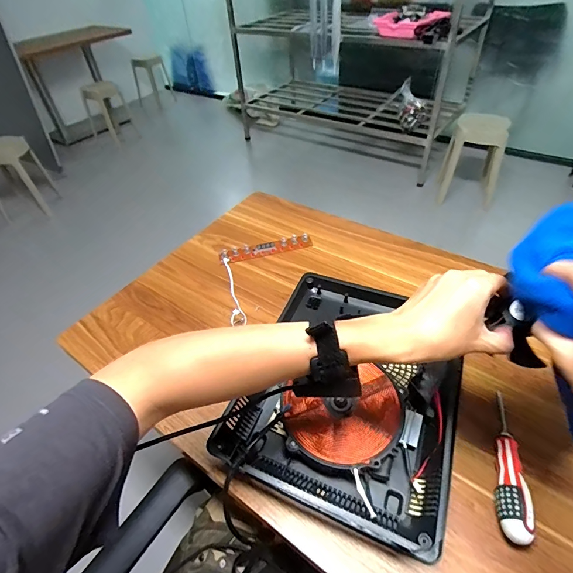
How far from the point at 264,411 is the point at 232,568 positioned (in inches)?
9.34

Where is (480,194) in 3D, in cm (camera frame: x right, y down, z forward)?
(122.8, -59.0, 224.4)

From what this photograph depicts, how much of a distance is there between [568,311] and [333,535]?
0.35 meters

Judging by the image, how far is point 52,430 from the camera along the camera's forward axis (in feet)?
0.86

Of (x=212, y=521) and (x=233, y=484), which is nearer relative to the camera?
(x=233, y=484)

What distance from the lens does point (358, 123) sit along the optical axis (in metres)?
2.41

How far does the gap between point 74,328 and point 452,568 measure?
682 millimetres

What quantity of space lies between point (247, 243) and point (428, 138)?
5.919ft

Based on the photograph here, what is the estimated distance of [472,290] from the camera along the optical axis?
334 mm

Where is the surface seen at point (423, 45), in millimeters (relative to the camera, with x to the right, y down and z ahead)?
(684, -1208, 1734)

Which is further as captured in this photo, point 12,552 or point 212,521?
point 212,521

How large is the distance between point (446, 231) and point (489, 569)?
2300 millimetres

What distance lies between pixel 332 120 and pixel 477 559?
8.676 ft

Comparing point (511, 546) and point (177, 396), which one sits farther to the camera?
point (511, 546)

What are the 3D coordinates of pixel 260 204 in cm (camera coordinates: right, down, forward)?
(-6.8, -21.1, 90.1)

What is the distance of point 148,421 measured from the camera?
12.13 inches

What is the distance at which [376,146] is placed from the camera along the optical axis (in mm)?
2550

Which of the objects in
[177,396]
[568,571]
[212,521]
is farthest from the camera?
[212,521]

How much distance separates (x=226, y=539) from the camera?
0.57 m

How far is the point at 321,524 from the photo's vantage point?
433mm

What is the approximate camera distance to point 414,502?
0.42 metres

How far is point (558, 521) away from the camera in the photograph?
1.380ft

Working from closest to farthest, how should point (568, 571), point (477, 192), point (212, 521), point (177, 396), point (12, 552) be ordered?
point (12, 552)
point (177, 396)
point (568, 571)
point (212, 521)
point (477, 192)
